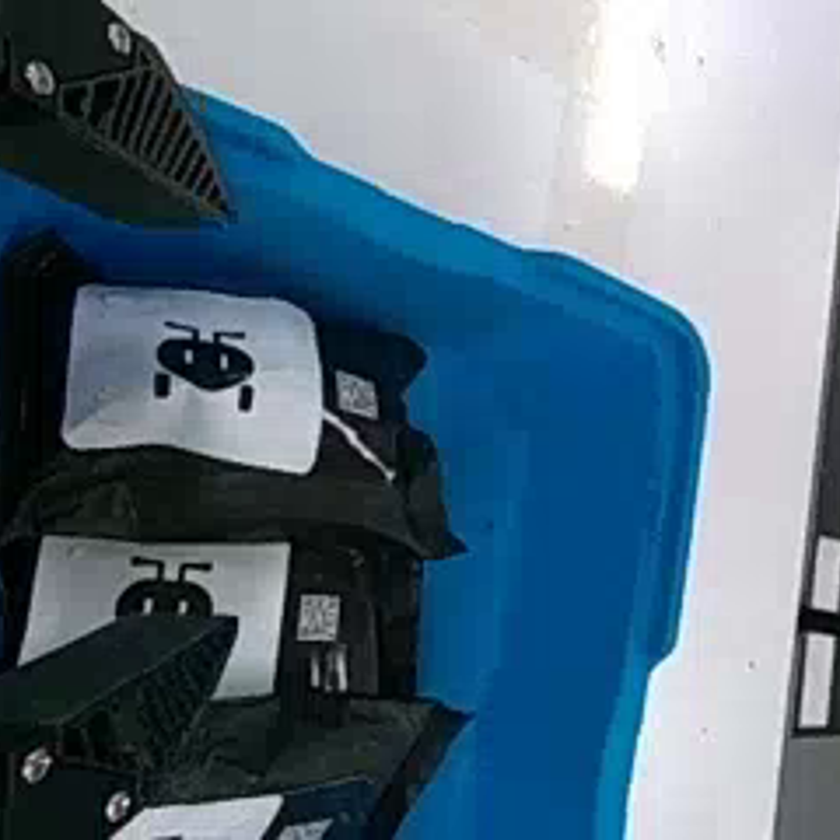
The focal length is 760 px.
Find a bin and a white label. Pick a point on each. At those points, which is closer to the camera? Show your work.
Bin: at (558, 393), depth ~ 30.2 cm
White label: at (190, 376), depth ~ 20.0 cm
Compare the depths: 20.0 < 30.2
Closer to the camera: white label
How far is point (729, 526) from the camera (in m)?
0.39
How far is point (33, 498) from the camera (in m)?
0.18
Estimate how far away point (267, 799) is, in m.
0.20
